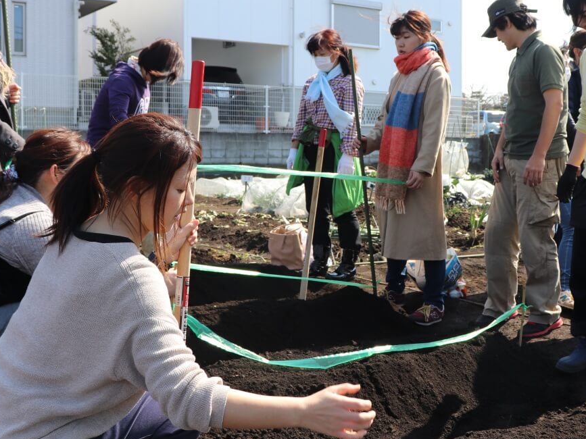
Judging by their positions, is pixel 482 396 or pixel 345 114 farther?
pixel 345 114

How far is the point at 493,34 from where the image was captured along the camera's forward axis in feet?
15.1

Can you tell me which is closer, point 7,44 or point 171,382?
point 171,382

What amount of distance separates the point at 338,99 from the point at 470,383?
8.22ft

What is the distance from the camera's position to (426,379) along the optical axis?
3.86 m

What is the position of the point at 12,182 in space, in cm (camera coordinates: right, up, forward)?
(-102, 14, 303)

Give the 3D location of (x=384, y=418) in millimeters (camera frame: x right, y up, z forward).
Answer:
(414, -896, 3591)

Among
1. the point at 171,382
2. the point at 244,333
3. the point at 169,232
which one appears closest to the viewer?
the point at 171,382

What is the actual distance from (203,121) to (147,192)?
15117 mm

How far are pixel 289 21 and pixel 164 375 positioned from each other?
816 inches

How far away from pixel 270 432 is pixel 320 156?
2430 millimetres

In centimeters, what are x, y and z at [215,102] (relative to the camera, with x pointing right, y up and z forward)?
(-162, 247, 1722)

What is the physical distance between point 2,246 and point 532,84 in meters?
2.91

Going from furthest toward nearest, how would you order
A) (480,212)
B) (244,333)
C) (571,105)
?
(480,212) → (571,105) → (244,333)

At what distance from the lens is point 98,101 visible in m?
5.25

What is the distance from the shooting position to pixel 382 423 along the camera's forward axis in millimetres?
3555

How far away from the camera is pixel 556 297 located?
460cm

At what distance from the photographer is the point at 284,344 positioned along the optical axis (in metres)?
4.60

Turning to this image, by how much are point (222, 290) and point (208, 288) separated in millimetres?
101

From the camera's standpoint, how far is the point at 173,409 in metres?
1.74

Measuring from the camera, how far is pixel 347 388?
5.79ft

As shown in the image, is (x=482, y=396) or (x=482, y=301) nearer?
(x=482, y=396)

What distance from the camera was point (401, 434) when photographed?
3.50m
